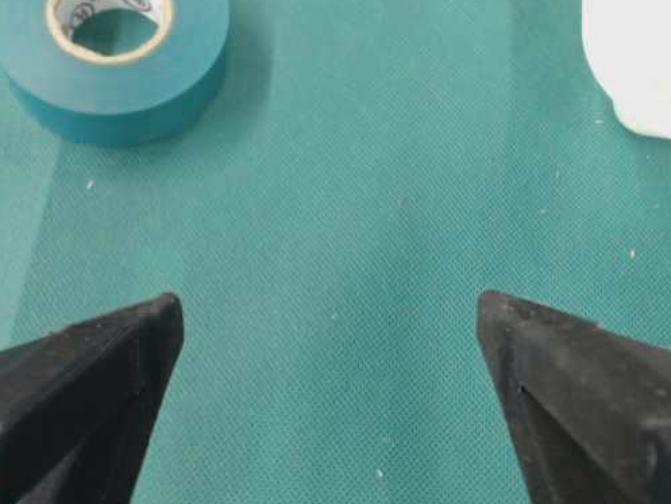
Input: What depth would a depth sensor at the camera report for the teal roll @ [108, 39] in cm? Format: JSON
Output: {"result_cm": 28.4}
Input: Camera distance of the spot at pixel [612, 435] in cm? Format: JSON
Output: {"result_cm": 9.7}
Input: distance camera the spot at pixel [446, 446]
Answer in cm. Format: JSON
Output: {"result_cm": 24.2}
